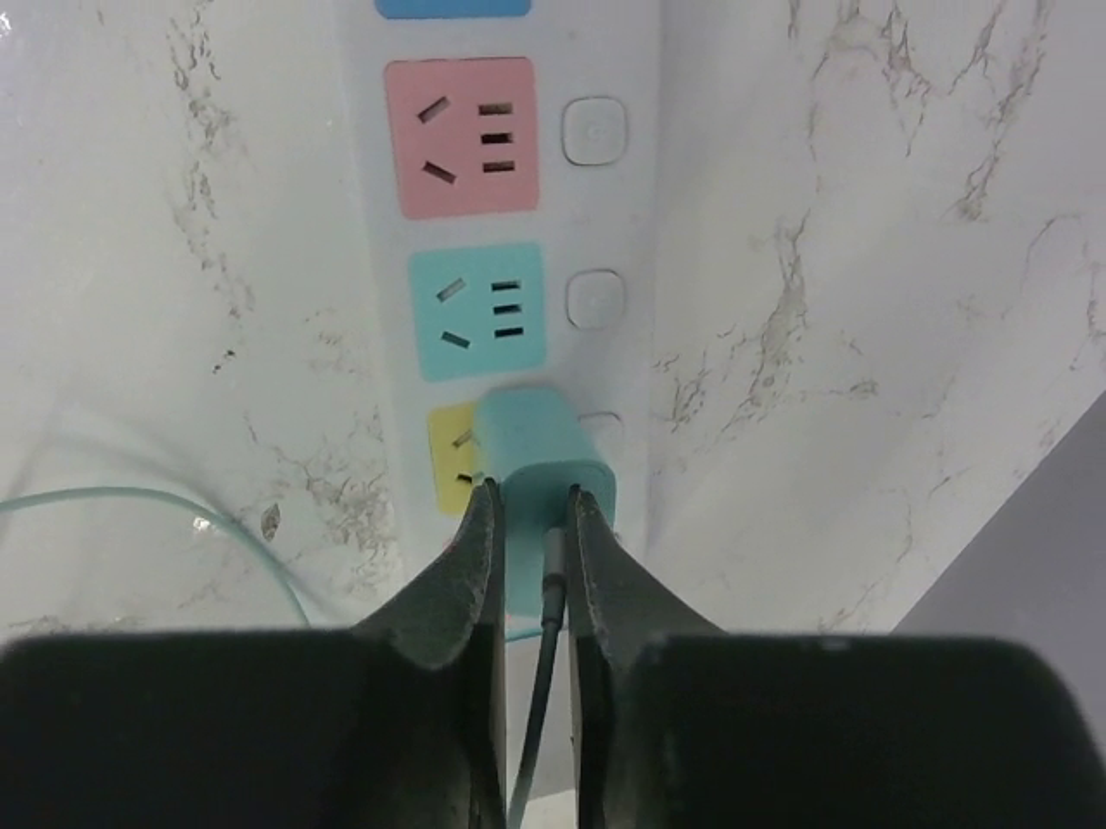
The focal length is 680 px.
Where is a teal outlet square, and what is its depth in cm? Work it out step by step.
Position in the image: (477, 297)
Edge pixels: (414, 318), (543, 306)
Size in the image = sqrt((543 - 414)**2 + (318 - 306)**2) = 130 px
True size ~ 3.9 cm
Distance from the camera = focal length * true size / size in the image = 680 * 3.9 / 130 = 20.4 cm
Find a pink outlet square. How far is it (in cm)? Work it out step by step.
Position in the image: (462, 116)
Edge pixels: (392, 141), (535, 133)
Size in the image = sqrt((535 - 392)**2 + (141 - 133)**2) = 143 px
True size ~ 3.9 cm
Distance from the camera = focal length * true size / size in the image = 680 * 3.9 / 143 = 18.5 cm
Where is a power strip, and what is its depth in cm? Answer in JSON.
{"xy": [505, 113], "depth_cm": 18.2}
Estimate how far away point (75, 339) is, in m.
0.179
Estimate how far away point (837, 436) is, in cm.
26.2
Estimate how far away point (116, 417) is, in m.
0.190
